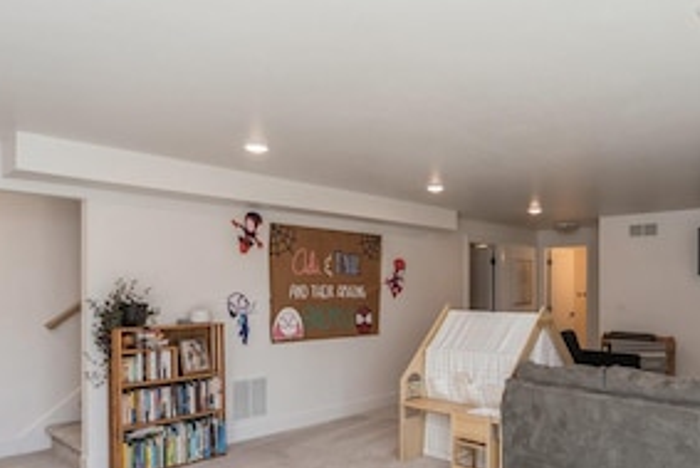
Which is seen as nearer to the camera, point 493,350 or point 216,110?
point 216,110

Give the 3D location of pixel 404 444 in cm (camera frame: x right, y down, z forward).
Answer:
(45, 168, 465)

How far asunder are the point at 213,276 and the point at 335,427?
1.88 meters

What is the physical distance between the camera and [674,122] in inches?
134

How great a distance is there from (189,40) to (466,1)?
3.60 feet

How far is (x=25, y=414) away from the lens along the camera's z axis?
207 inches

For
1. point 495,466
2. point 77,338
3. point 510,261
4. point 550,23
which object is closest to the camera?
point 550,23

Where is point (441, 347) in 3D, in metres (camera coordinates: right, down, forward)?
(0.75, 0.92, 4.70)

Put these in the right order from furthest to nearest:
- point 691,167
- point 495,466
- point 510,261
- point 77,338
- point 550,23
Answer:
point 510,261
point 77,338
point 691,167
point 495,466
point 550,23

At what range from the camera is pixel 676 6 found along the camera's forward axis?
2017mm

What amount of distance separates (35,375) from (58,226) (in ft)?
4.22

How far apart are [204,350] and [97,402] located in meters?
0.88

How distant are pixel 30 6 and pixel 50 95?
1.10 meters

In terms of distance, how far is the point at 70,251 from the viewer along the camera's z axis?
18.6 ft

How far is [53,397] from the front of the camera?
544cm

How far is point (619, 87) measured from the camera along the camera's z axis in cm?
285

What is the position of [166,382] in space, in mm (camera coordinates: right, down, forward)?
(-1391, 1180, 4794)

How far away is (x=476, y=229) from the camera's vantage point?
26.8 feet

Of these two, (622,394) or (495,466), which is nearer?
(622,394)

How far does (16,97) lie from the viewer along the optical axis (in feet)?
10.9

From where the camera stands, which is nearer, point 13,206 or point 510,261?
point 13,206

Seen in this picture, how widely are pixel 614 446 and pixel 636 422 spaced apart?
21 centimetres

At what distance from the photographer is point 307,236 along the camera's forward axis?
6.19 metres
